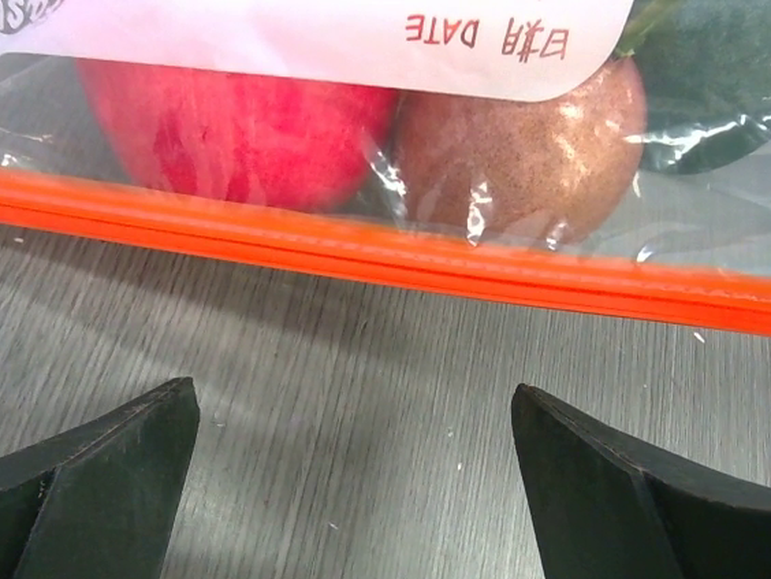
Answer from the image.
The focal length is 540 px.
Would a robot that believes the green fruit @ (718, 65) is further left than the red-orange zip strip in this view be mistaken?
yes
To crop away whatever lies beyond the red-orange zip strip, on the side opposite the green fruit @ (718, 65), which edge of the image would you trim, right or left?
left
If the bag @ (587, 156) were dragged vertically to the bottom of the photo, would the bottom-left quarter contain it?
no
